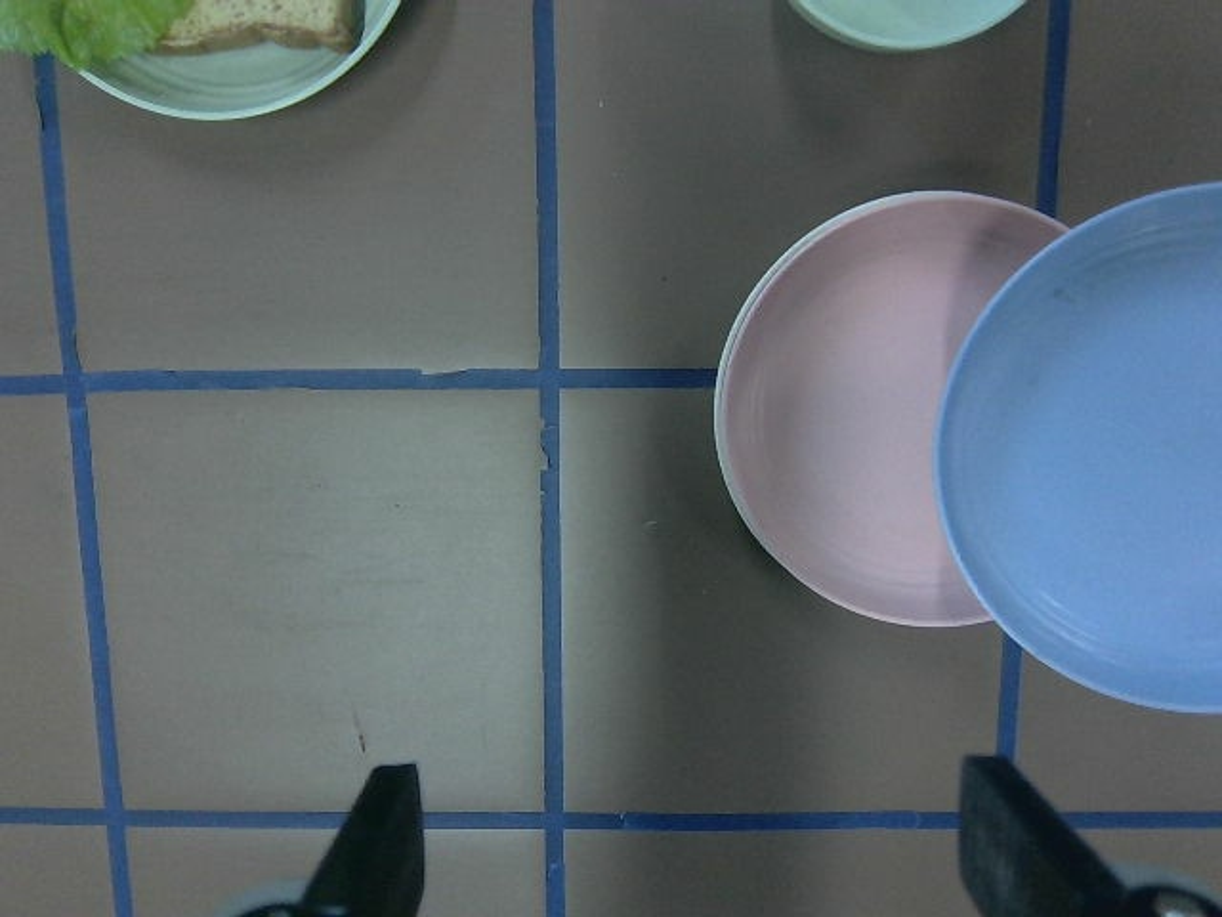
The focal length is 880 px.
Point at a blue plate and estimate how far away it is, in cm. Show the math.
Location: (1079, 428)
Endpoints: (1078, 228), (1078, 681)
Size in pixels = 681 - 228 = 453 px
Real size ≈ 18.9 cm
Depth = focal length × real size / size in pixels = 880 × 18.9 / 453 = 36.7 cm
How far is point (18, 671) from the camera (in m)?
0.475
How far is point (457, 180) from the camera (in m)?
0.434
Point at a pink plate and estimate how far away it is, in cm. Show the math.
Location: (846, 339)
Endpoints: (832, 600), (913, 193)
Size in pixels = √((913 - 832)² + (600 - 193)²) = 415 px
Real size ≈ 19.7 cm
Depth = focal length × real size / size in pixels = 880 × 19.7 / 415 = 41.8 cm
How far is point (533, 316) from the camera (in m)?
0.443
